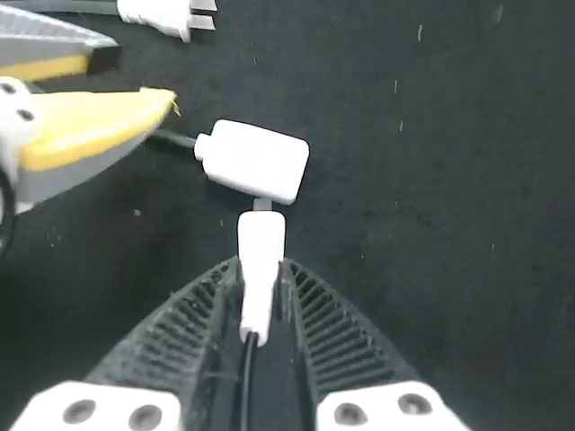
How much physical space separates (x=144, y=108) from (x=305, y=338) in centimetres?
9.8

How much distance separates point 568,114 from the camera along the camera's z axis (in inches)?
9.43

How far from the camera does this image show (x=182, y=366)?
0.279ft

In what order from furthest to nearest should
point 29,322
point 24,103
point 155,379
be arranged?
point 29,322 > point 24,103 > point 155,379

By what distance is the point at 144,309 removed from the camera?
0.674 feet

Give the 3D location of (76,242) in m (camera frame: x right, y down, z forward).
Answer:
(-0.103, 0.017, 0.206)

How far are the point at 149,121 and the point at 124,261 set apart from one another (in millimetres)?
91

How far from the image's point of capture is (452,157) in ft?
0.751

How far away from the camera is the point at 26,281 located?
20.2 cm

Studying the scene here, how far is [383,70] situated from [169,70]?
11.9 cm

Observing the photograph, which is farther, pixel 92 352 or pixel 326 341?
pixel 92 352

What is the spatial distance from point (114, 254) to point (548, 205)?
237mm

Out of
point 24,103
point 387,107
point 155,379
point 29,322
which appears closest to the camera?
point 155,379

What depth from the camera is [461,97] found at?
235 mm

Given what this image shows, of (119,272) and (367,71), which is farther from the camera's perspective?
(367,71)

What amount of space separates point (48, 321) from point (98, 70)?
0.403 ft

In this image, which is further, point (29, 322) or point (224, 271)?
point (29, 322)

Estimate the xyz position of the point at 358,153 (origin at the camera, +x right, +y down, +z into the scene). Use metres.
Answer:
(0.042, -0.031, 0.224)

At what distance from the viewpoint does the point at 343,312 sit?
0.102 metres

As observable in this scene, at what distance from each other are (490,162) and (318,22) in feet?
0.409

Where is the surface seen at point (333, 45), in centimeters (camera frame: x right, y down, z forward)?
(2.9, -9.3, 23.2)

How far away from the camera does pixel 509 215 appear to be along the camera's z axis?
8.95 inches

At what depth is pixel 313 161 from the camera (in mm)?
222
